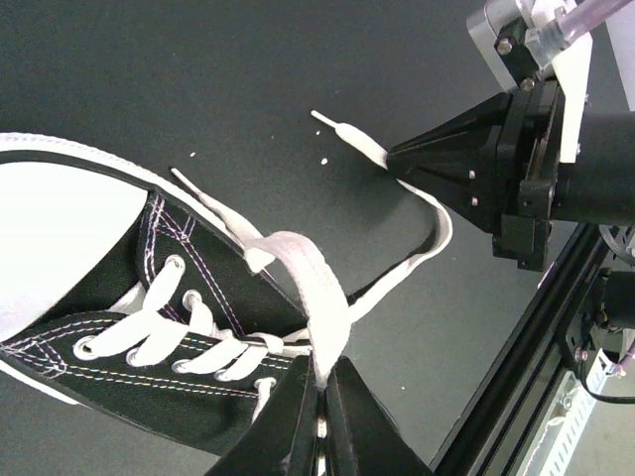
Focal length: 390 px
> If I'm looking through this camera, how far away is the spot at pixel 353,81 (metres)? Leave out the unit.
0.251
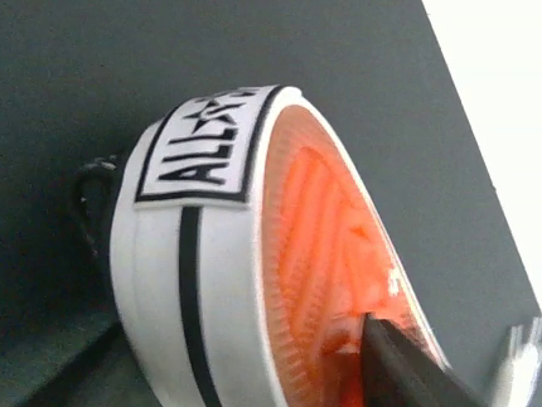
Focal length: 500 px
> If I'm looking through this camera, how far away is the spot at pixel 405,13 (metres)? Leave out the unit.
0.173
